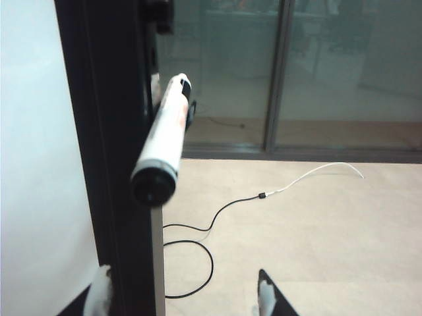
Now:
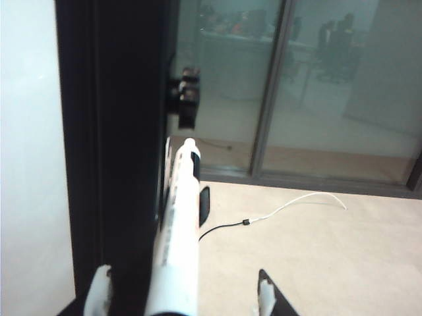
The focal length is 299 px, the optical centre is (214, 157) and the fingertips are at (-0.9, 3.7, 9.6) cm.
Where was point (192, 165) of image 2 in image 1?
[181, 87]
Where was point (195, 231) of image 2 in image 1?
[180, 125]
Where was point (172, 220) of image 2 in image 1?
[160, 116]
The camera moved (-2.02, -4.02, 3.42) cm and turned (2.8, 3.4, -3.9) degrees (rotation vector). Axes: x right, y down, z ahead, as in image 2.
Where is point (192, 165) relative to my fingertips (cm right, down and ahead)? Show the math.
Match in image 1: (181, 87)
Lens distortion: small
Without the rotation = (181, 87) rotated by (-2.8, -3.4, 3.9) degrees = (168, 99)
Shift in y = 99 − 165 = -66 px
Pixels from centre = 99 − 157 = -58 px
Depth = (focal length × move down − pixels from centre × move ahead) ÷ shift = (299 × (-4.02) − (-58) × 3.42) ÷ (-66) = (-1201.98 − (-198.36)) ÷ (-66) = -1003.62 ÷ (-66) = 15.2 cm
Right of the camera = (x − centre x) × depth ÷ focal length = (192 − 214) × 15.2 ÷ 299 = -1.1 cm
Down from the camera = (y − centre y) × depth ÷ focal length = (165 − 157) × 15.2 ÷ 299 = 0.4 cm
From the fingertips = (right, down, depth) − fingertips = (-1.1, 0.4, 15.2) − (-0.9, 3.7, 9.6) = (-0.2, -3.3, 5.6) cm
Is that point where the fingertips would close? no
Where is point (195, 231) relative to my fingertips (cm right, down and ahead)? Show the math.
Match in image 1: (180, 125)
Lens distortion: small
Without the rotation = (180, 125) rotated by (-2.8, -3.4, 3.9) degrees = (164, 137)
Shift in y = 137 − 231 = -94 px
Pixels from centre = 137 − 157 = -20 px
Depth = (focal length × move down − pixels from centre × move ahead) ÷ shift = (299 × (-4.02) − (-20) × 3.42) ÷ (-94) = (-1201.98 − (-68.4)) ÷ (-94) = -1133.58 ÷ (-94) = 12.1 cm
Right of the camera = (x − centre x) × depth ÷ focal length = (195 − 214) × 12.1 ÷ 299 = -0.8 cm
Down from the camera = (y − centre y) × depth ÷ focal length = (231 − 157) × 12.1 ÷ 299 = 3.0 cm
From the fingertips = (right, down, depth) − fingertips = (-0.8, 3.0, 12.1) − (-0.9, 3.7, 9.6) = (0.1, -0.7, 2.5) cm
Is that point where the fingertips would close? no
